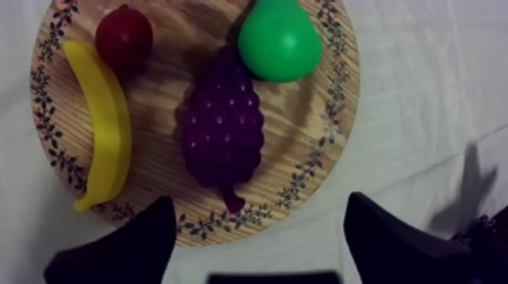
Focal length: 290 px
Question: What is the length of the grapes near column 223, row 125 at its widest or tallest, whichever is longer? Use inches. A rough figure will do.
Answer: 5 in.

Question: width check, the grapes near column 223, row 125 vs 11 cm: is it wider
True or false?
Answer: False.

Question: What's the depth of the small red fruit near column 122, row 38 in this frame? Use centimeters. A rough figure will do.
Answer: 20 cm.

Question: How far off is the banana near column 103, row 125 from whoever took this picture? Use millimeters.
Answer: 212 mm.

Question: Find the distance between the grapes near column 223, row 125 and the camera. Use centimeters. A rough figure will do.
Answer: 22 cm.

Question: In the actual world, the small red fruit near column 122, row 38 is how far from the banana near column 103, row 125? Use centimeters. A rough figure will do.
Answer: 7 cm.

